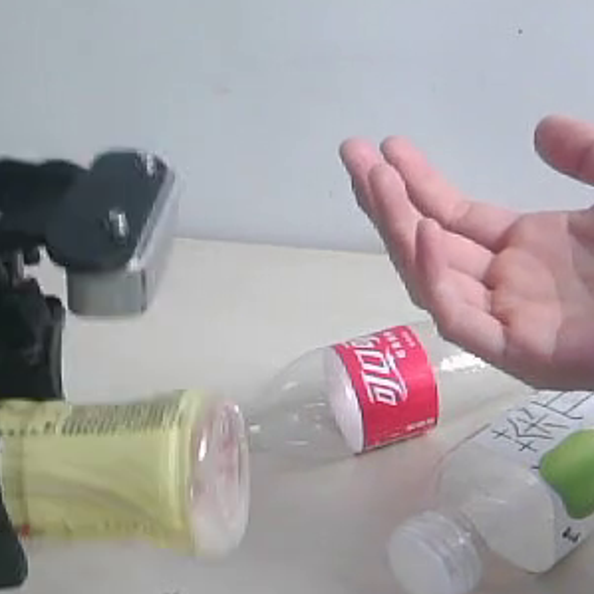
In standard image coordinates, is the x value of the yellow bottle seen at (149, 471) greater than half the image width?
[A] yes [B] no
[B]
Stitching this image onto the left end of a panorama, would the yellow bottle seen at (149, 471) sit nearer the stitch line than the far edge?
[A] yes [B] no
[B]
